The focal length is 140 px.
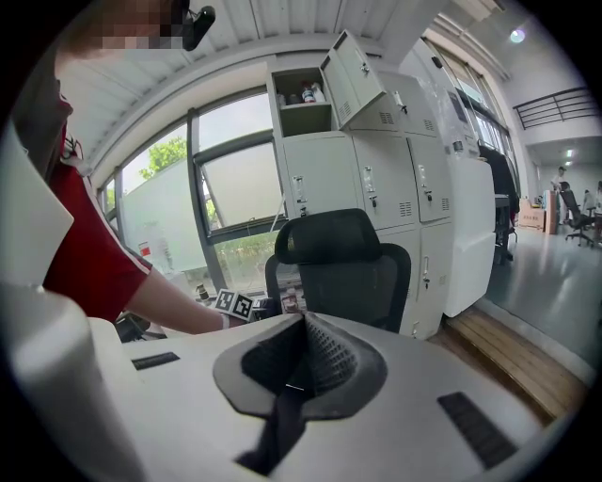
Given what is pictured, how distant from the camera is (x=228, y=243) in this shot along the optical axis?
1354mm

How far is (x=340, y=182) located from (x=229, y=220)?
1.23 metres

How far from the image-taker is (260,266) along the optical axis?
1.42 meters

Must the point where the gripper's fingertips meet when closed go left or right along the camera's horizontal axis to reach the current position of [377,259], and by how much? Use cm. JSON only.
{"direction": "right", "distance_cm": 25.0}

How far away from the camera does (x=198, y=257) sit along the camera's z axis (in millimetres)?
1346

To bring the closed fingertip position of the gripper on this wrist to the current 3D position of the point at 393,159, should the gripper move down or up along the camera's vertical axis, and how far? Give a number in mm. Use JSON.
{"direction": "up", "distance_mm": 434}

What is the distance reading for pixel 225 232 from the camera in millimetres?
1272

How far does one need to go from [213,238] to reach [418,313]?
1.77 metres

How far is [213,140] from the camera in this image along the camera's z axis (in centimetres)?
117.5

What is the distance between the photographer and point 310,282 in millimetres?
522

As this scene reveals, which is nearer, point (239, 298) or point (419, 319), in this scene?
point (239, 298)

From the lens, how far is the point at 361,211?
418mm

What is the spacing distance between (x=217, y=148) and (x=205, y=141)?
0.28 meters

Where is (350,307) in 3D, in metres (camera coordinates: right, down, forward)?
(0.162, 0.216, 0.449)

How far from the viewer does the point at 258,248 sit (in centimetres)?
137.7

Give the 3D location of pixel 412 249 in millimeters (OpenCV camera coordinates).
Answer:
(541, 29, 602)

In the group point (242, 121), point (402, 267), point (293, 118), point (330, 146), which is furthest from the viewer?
point (242, 121)

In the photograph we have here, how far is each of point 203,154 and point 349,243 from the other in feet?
5.25

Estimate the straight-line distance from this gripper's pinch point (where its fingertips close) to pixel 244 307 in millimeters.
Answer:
302

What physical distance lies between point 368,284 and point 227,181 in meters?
1.51

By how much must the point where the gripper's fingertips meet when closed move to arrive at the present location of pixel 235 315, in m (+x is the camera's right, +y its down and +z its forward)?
(-0.162, 0.128, 0.211)

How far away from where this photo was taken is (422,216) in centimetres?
57.0

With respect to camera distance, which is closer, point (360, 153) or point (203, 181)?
point (360, 153)

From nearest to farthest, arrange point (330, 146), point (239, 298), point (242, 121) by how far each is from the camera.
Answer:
point (239, 298) → point (330, 146) → point (242, 121)

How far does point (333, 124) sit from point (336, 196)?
0.41m

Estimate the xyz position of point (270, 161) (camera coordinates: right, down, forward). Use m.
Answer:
(-0.315, -0.804, 1.258)

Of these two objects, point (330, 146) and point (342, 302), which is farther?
point (330, 146)
